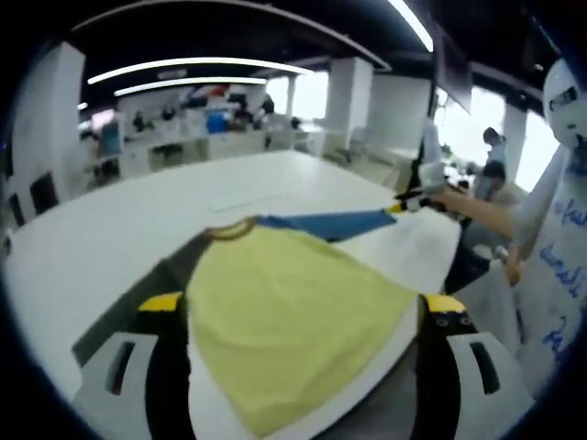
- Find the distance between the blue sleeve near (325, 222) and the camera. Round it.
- approx. 0.6 m
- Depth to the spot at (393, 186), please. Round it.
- approx. 2.4 m
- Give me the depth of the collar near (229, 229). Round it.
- approx. 0.5 m
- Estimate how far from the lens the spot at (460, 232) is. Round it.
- approx. 0.6 m
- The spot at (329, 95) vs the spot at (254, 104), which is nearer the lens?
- the spot at (329, 95)
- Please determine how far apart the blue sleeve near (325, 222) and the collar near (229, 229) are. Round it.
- approx. 0.3 m
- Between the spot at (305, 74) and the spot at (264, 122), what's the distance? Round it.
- approx. 3.3 m
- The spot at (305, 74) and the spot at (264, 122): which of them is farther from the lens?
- the spot at (305, 74)
